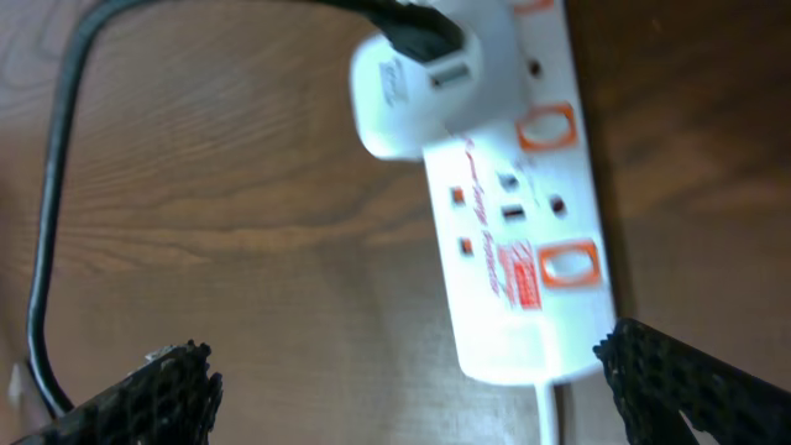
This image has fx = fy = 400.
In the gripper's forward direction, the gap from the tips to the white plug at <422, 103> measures 7.6 cm.
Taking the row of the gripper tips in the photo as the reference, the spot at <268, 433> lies below it.
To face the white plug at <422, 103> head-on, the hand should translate 1.0 cm to the right and 5.0 cm up.
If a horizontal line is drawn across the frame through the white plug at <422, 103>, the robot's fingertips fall below it.
